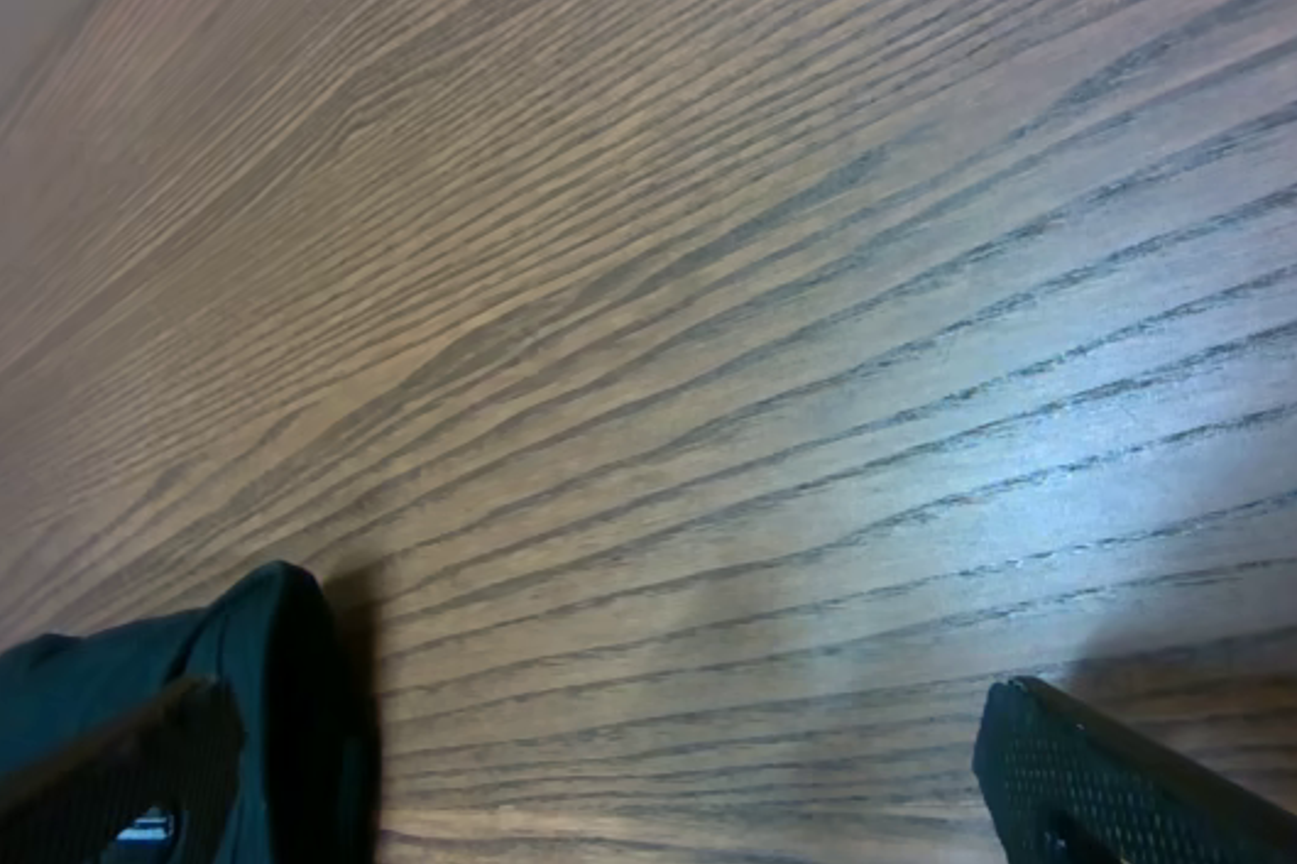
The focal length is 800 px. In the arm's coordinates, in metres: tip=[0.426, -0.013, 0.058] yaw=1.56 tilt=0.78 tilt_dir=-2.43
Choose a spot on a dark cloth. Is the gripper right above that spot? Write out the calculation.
Dark cloth: at (260, 640)
Spot straight below the gripper: (806, 646)
Offset right in the image ≈ -0.127 m
Offset up in the image ≈ -0.006 m
Image right, in the arm's axes = (cos(yaw), sin(yaw)) = (cos(1.56), sin(1.56)) = (0.011, 1.000)
Image up, in the arm's axes = (-sin(yaw), cos(yaw)) = (-1.000, 0.011)
Move = offset right × image right + offset up × image up = -0.127 × (0.011, 1.000) + (-0.006) × (-1.000, 0.011) = (0.005, -0.127) m
Goal = tip + move = (0.426, -0.013) + (0.005, -0.127) = (0.431, -0.140) m
Distance to move = √(0.005² + (-0.127)²) = 0.127 m
Lined up (within 0.02 m)? 0.127 ≥ 0.02, so no
